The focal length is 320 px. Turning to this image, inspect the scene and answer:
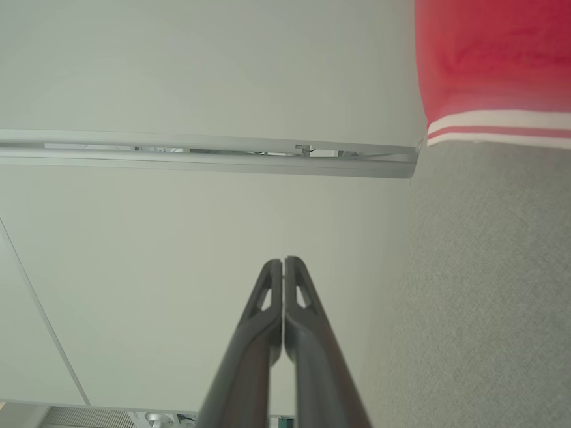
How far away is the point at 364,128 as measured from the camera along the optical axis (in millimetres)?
698

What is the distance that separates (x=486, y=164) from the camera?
0.224 m

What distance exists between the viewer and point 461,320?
231 millimetres

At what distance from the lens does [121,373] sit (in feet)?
3.380

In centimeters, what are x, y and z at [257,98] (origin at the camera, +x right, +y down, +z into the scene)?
(-5.6, -23.6, 67.8)

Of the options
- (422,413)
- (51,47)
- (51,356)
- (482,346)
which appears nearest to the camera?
(482,346)

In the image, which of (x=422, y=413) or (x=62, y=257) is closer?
(x=422, y=413)

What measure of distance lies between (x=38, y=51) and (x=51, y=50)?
28 mm

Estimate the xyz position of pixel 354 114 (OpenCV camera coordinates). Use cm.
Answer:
(14.2, -20.5, 68.5)

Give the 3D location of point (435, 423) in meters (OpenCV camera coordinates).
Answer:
(0.126, 0.175, 0.254)

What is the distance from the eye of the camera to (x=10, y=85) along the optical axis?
0.666 metres

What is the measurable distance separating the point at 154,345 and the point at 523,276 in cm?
103.2

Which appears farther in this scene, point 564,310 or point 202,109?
point 202,109

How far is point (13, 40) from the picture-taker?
24.85 inches

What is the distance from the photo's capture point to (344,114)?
687 mm

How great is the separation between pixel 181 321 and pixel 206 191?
426mm

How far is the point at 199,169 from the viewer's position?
736 mm

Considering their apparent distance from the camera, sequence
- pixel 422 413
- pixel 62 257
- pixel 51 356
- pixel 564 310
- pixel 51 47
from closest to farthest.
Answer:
pixel 564 310
pixel 422 413
pixel 51 47
pixel 62 257
pixel 51 356

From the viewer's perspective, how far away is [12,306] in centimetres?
90.8

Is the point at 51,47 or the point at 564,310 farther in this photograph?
the point at 51,47

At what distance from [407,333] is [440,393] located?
0.086 metres

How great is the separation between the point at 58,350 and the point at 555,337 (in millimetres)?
1262

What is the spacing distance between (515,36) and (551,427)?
187 millimetres
